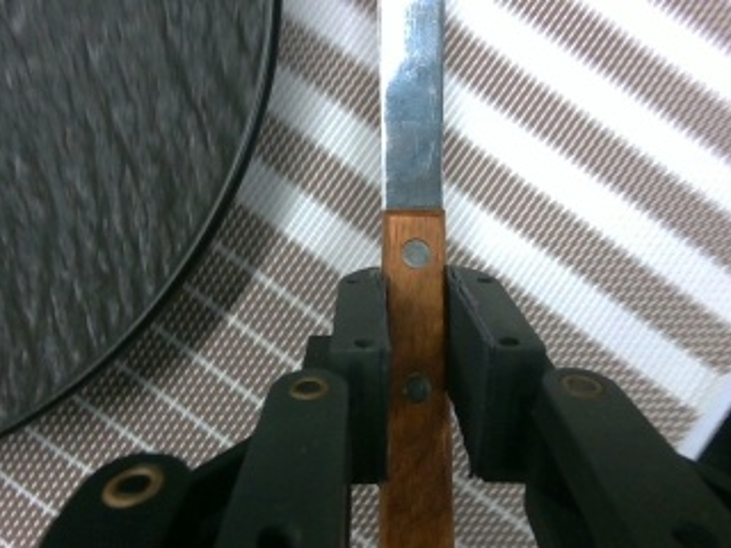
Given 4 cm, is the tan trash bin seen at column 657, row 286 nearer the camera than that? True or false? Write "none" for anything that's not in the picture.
none
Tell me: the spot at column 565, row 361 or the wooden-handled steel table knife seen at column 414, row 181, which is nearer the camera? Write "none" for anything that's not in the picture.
The wooden-handled steel table knife seen at column 414, row 181
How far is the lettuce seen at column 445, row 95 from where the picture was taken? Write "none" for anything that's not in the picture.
none
